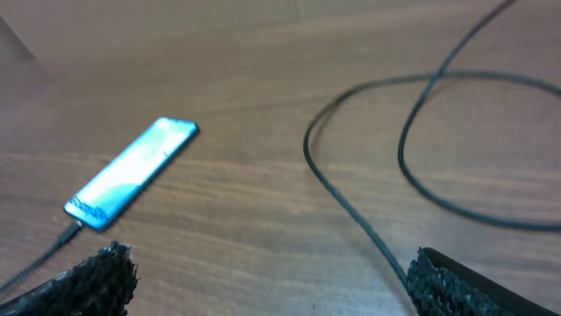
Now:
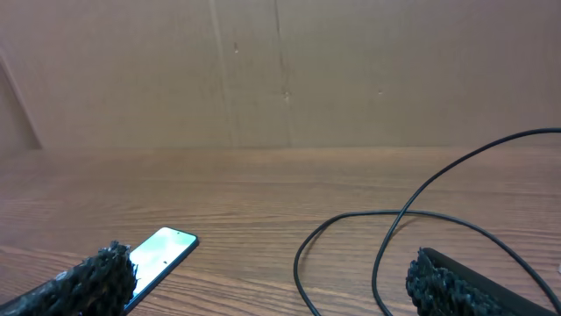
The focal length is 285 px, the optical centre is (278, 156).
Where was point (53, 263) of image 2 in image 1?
[58, 165]
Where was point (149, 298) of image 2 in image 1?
[153, 190]
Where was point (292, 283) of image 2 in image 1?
[303, 162]
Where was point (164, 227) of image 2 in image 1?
[161, 118]
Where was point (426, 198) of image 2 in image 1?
[468, 58]
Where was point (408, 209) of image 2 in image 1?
[445, 71]
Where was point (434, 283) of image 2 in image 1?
on the gripper
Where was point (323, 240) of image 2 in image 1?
[338, 115]
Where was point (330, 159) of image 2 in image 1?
[347, 28]
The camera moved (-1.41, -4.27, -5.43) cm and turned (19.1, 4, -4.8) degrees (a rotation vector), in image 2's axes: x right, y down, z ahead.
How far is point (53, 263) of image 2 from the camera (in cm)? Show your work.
Same point in image 1: (58, 165)
Lens distortion: small
Corrected for the turn = (58, 165) rotated by (-19.1, -4, 4.8) degrees = (5, 246)
Shift in x = 5 - 53 = -48 px
Pixels from centre = 5 - 278 = -273 px
Depth = (focal length * move right - pixels from centre * move ahead) / shift = (285 * (-1.41) - (-273) * (-5.43)) / (-48) = (-401.85 - 1482.39) / (-48) = -1884.24 / (-48) = 39.3 cm
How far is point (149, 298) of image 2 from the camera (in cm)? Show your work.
Same point in image 1: (153, 190)
Lens distortion: small
Corrected for the turn = (153, 190) rotated by (-19.1, -4, 4.8) degrees = (107, 284)
Shift in x = 107 - 149 = -42 px
Pixels from centre = 107 - 278 = -171 px
Depth = (focal length * move right - pixels from centre * move ahead) / shift = (285 * (-1.41) - (-171) * (-5.43)) / (-42) = (-401.85 - 928.53) / (-42) = -1330.38 / (-42) = 31.7 cm
